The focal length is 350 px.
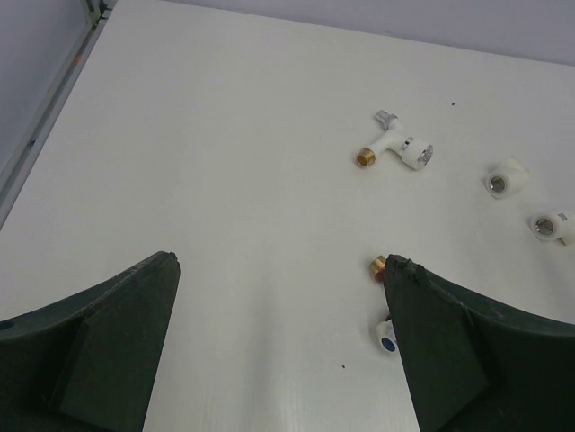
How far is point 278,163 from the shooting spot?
0.46 meters

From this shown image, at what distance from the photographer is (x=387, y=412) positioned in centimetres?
32.0

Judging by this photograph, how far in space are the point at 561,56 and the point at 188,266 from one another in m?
0.83

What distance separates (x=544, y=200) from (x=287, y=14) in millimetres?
522

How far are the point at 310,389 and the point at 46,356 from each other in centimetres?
29.3

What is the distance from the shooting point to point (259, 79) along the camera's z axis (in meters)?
0.54

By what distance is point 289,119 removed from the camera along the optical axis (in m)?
0.50

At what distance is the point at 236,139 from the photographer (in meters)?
0.47

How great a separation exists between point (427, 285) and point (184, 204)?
1.115 feet

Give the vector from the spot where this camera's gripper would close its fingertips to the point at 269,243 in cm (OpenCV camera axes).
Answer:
(-1.8, 1.0, 24.4)

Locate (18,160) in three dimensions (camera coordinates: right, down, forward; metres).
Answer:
(-0.339, -0.072, 0.437)

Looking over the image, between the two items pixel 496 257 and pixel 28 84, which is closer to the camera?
pixel 496 257

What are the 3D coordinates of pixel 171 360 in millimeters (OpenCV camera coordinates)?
(-106, 128, 316)

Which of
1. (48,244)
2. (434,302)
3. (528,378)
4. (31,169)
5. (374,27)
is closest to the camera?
(528,378)

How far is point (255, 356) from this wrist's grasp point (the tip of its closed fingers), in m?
0.21

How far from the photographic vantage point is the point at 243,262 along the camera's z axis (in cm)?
37.7

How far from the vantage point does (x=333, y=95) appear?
0.55m

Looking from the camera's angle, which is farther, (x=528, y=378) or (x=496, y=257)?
(x=496, y=257)

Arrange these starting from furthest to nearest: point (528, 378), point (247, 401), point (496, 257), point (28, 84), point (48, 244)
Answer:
point (28, 84) → point (496, 257) → point (48, 244) → point (247, 401) → point (528, 378)

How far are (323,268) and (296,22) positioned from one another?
19.06 inches

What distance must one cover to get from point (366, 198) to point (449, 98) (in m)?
0.28

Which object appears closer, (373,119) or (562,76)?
(373,119)

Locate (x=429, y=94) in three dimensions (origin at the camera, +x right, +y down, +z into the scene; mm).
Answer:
(236, -205, 586)

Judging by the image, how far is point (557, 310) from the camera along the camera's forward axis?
404 millimetres

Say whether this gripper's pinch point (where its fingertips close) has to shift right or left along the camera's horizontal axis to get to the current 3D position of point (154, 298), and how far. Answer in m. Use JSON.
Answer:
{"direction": "left", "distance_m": 0.044}

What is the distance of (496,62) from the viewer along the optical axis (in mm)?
675

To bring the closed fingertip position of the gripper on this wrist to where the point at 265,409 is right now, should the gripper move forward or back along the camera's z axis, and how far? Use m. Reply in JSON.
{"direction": "forward", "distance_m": 0.157}
